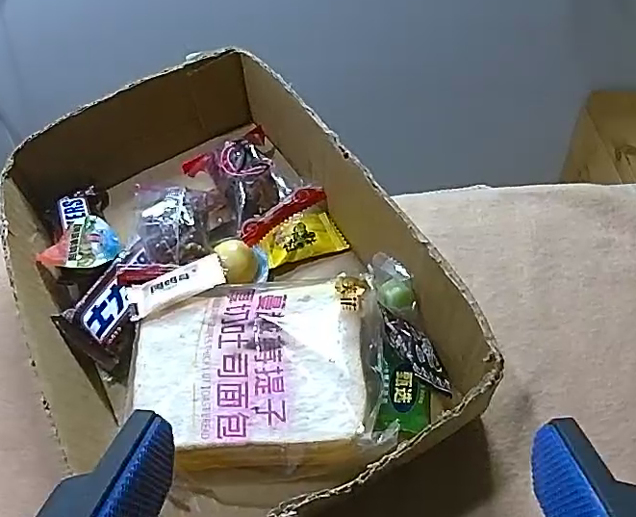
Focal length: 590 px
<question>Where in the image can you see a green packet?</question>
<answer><409, 397></answer>
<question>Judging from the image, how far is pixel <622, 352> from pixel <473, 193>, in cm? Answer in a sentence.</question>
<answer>Pixel <473, 193> lies at a distance from pixel <622, 352> of about 12.7 cm.</answer>
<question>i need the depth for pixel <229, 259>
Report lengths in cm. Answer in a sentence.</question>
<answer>Along the camera's viewing axis, pixel <229, 259> is 30.0 cm out.</answer>
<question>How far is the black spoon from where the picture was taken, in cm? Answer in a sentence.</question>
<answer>I can't tell, because I don't see any black spoon.</answer>
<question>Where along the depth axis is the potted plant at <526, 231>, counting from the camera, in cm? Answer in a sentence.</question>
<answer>There isn't a potted plant in this view.</answer>
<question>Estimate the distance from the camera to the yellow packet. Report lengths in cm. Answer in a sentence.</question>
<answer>The distance between the lens and the yellow packet is 31.1 cm.</answer>
